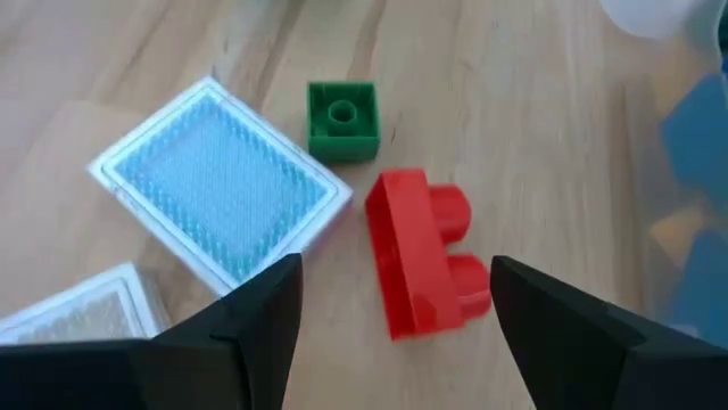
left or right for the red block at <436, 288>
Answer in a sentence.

Measured against the claw, the red block at <436, 288> lies right.

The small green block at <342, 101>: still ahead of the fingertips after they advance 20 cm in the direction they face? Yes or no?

no

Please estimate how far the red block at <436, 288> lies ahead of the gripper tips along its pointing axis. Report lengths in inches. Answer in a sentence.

Depth-wise, along the approach, the red block at <436, 288> lies in front of the fingers by 0.9 in.

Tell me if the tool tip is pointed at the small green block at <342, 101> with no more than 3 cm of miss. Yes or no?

no

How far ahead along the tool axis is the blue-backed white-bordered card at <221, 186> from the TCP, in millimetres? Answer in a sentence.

The axial distance from the jaws to the blue-backed white-bordered card at <221, 186> is 50 mm.

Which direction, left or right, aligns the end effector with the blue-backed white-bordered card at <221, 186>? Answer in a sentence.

To grasp the blue-backed white-bordered card at <221, 186>, the jaws have to slide left.

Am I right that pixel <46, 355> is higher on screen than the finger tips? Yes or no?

No.

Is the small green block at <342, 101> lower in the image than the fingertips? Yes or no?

No.

